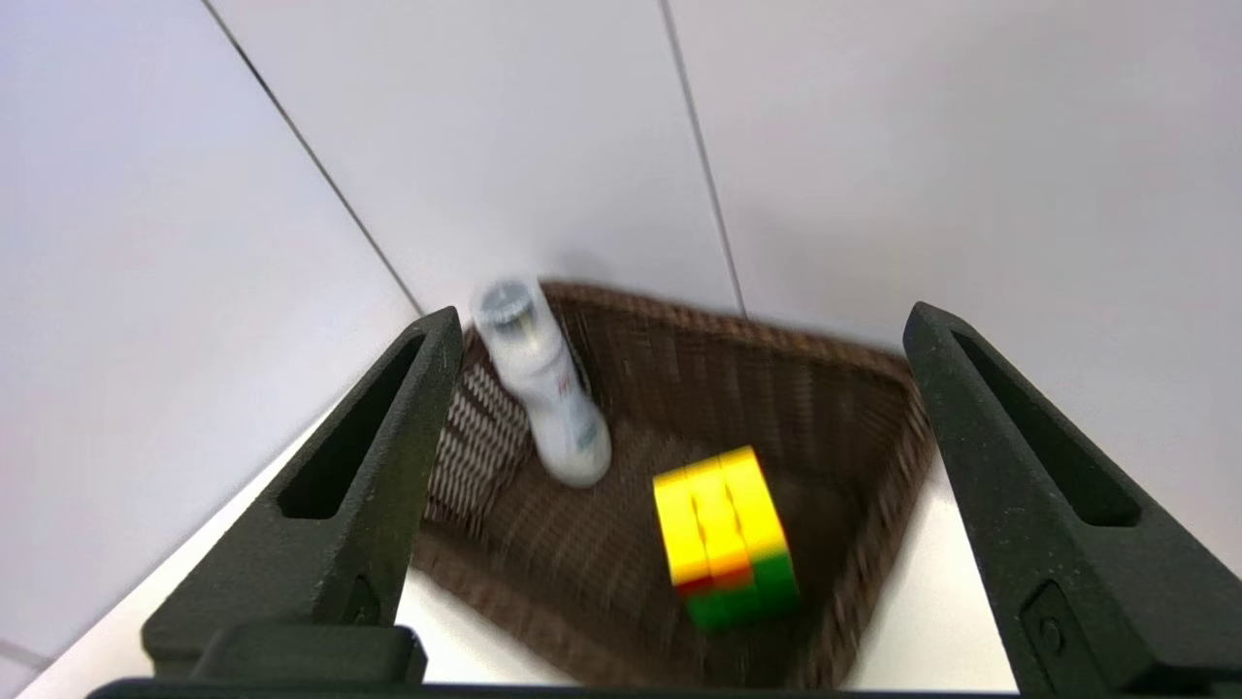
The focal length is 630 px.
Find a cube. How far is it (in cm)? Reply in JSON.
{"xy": [728, 534], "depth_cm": 29.5}
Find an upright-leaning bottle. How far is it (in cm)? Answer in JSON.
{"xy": [547, 388], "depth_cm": 36.3}
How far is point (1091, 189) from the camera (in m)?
0.209
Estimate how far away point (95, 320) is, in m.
0.443
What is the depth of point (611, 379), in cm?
44.7
